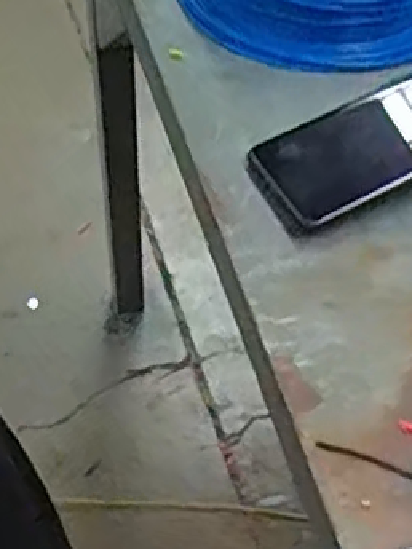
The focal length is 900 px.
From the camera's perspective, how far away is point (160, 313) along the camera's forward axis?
123.8 centimetres

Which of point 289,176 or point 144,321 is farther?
point 144,321

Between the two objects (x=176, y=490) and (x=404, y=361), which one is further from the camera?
(x=176, y=490)

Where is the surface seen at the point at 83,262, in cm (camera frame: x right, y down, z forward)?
(-17.7, -1.7, 128.8)

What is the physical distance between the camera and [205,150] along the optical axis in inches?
22.57

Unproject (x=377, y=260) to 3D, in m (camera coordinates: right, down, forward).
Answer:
(0.098, -0.008, 0.518)

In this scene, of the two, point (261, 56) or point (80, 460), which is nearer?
point (261, 56)

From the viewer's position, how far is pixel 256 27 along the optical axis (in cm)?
64.5

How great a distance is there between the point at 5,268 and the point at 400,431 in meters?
1.288

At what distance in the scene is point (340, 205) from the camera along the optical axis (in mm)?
534

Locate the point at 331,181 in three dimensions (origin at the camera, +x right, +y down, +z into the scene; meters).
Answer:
(0.074, -0.055, 0.538)

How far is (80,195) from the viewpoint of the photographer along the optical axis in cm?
172.3

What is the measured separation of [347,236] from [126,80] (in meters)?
0.568

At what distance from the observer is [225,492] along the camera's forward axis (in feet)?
3.682

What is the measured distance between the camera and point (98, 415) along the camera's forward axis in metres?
1.163

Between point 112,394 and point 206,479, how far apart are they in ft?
0.549

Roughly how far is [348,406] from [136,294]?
82.5 cm

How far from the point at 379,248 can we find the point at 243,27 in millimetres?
215

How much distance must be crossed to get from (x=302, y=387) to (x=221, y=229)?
0.119 m

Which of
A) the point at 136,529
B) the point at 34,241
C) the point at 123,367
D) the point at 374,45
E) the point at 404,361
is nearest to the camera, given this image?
the point at 404,361

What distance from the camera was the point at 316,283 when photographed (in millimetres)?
508

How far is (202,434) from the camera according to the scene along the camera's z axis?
3.791 feet

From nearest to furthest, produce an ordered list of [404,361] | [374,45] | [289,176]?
1. [404,361]
2. [289,176]
3. [374,45]
